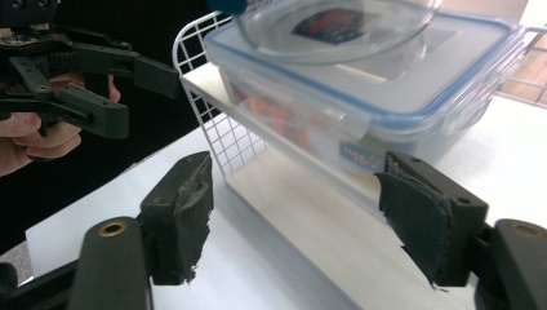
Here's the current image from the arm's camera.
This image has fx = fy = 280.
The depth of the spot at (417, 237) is 84 millimetres.
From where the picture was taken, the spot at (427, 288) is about 298 millimetres away.
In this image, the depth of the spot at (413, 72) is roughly 150 millimetres.
